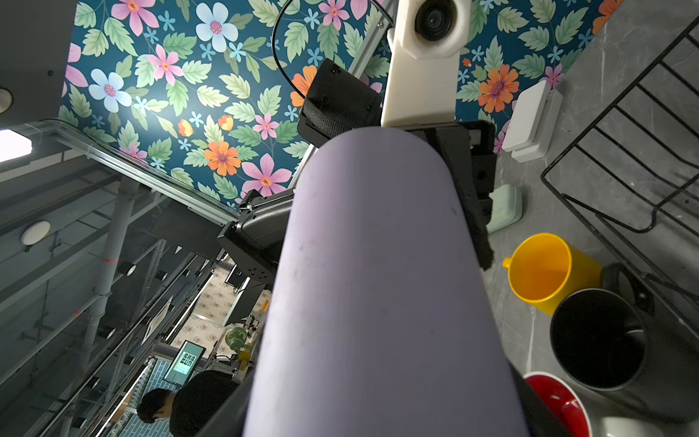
**What's the camera depth reading for the spot at [379, 193]?**
approximately 86 millimetres

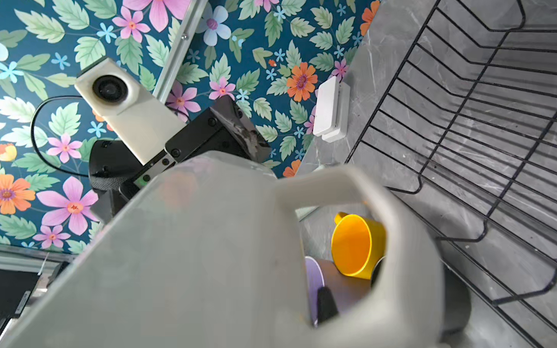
**What's the camera depth reading for the spot at [21, 4]?**
approximately 505 millimetres

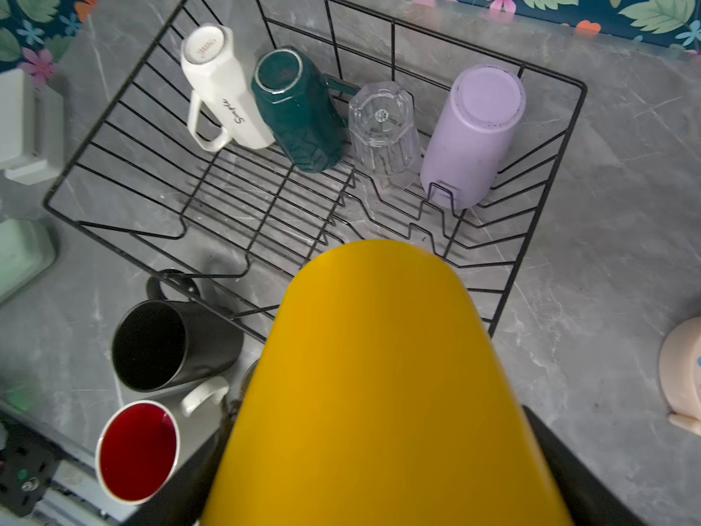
**What's the camera depth reading for the spot at [537, 347]?**
approximately 318 millimetres

